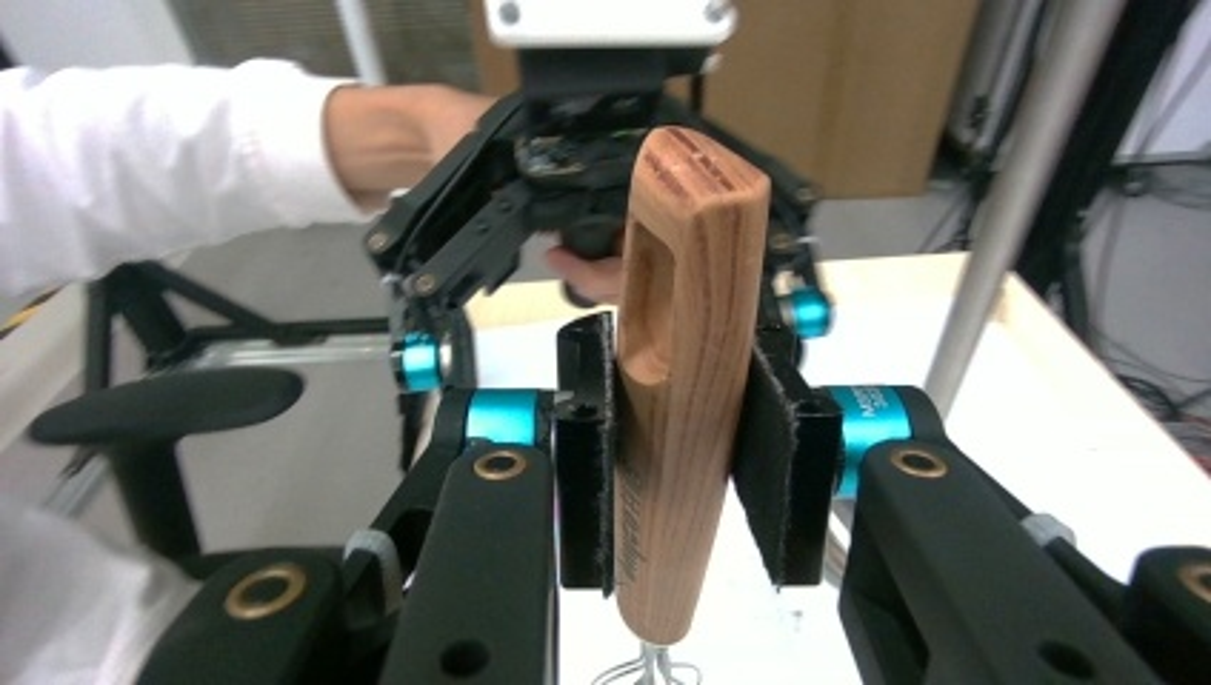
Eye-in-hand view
distance from camera to the wooden handle at (701, 192)? Roughly is fine. -> 3 inches
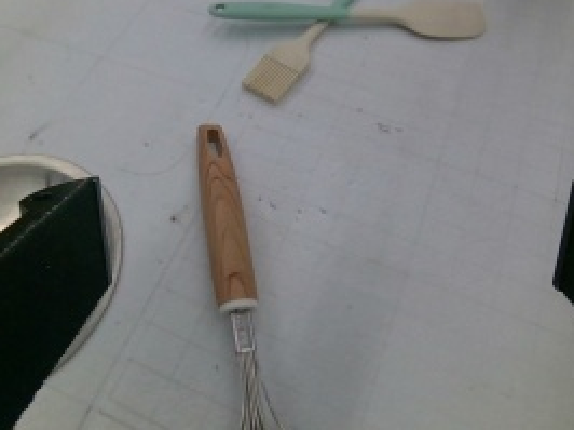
distance from camera to the wooden handle at (223, 208)? Roughly is fine. -> 10 inches
